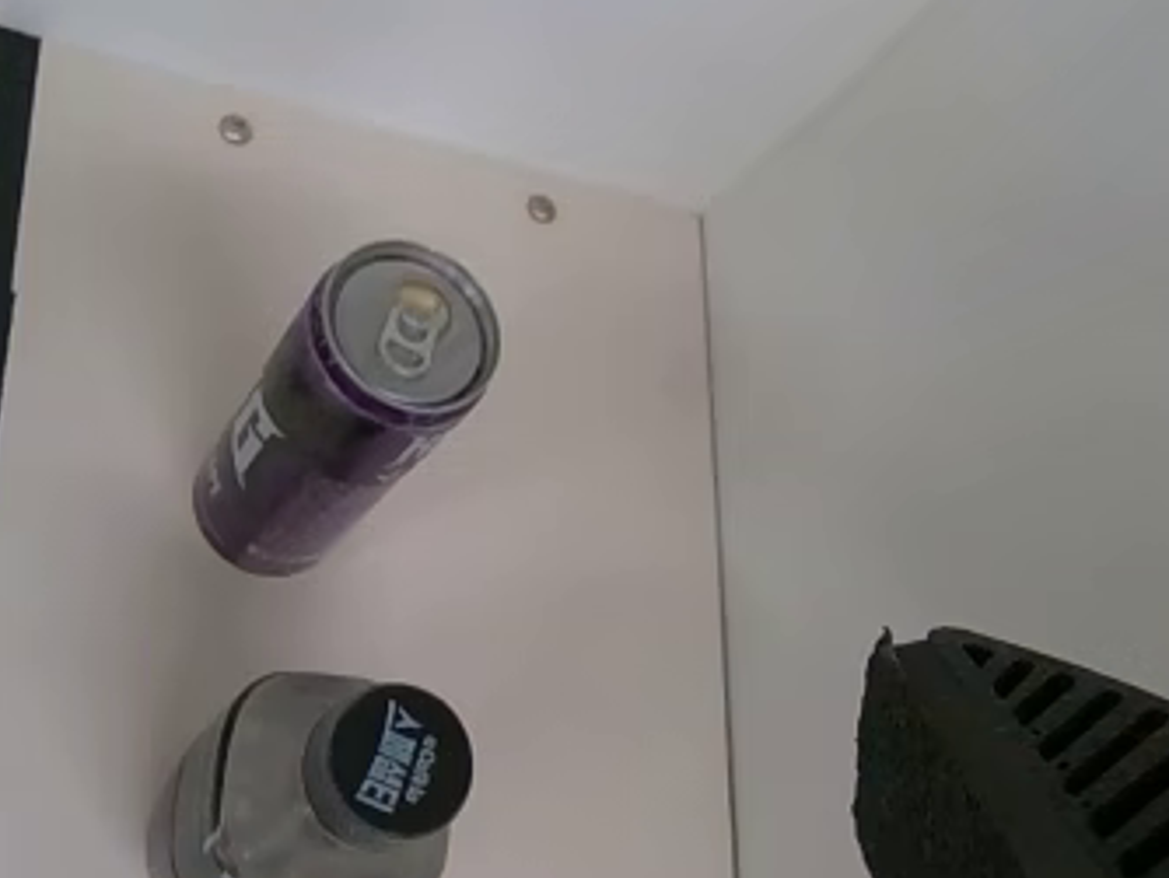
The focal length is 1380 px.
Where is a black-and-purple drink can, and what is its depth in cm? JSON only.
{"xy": [390, 351], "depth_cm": 38.9}
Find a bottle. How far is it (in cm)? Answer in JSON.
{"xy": [302, 816], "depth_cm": 35.0}
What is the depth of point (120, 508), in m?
0.499
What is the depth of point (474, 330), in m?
0.401
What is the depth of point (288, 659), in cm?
50.8
